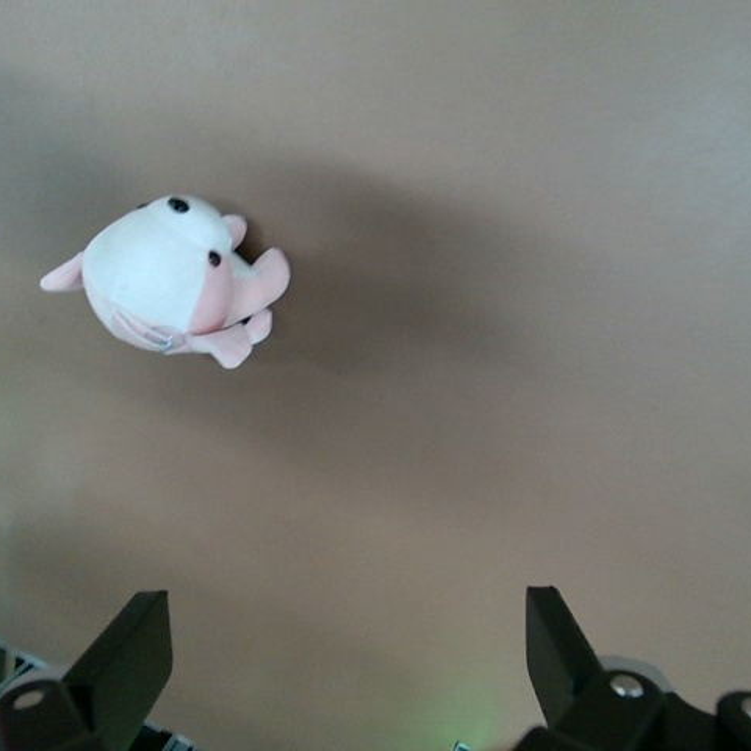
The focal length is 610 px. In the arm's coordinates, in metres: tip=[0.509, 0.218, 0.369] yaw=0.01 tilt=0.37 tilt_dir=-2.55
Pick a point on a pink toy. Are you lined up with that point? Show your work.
Pink toy: at (163, 280)
Going straight down, the gripper lands at: (509, 314)
Gap right in the picture ≈ -0.212 m
Gap up in the picture ≈ 0.046 m
Picture right, in the arm's axes = (cos(yaw), sin(yaw)) = (cos(0.01), sin(0.01)) = (1.000, 0.010)
Picture up, in the arm's axes = (-sin(yaw), cos(yaw)) = (-0.010, 1.000)
Move = gap right * picture right + gap up * picture up = -0.212 * (1.000, 0.010) + 0.046 * (-0.010, 1.000) = (-0.212, 0.044) m
Goal = tip + move = (0.509, 0.218) + (-0.212, 0.044) = (0.297, 0.262) m
Distance to move = sqrt((-0.212)^2 + 0.044^2) = 0.217 m
Lined up (within 0.02 m)? 0.217 >= 0.02, so no
